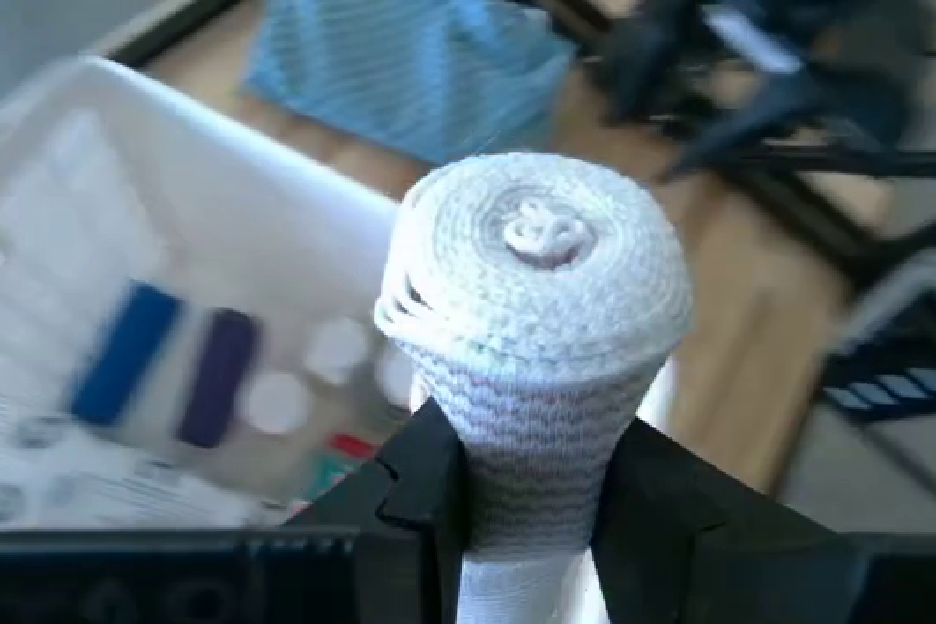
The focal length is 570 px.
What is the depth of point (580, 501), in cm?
8.6
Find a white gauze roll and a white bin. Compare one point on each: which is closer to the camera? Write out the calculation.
White gauze roll: pixel (533, 307), depth ≈ 6.9 cm
White bin: pixel (122, 187), depth ≈ 36.1 cm
Compare the depths: 6.9 < 36.1
Answer: white gauze roll
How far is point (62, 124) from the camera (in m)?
0.290
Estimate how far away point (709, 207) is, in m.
0.678
